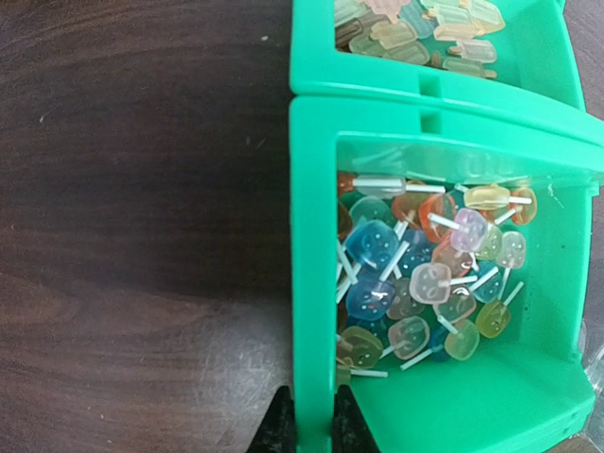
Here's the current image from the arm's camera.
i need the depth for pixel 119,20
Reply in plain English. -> That's 0.126 m.
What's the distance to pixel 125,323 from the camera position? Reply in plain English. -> Its depth is about 0.140 m.
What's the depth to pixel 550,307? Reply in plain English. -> Estimated at 0.149 m.
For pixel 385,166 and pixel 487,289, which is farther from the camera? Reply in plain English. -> I think pixel 487,289.
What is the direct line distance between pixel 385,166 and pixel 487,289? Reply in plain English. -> Close to 0.099 m.
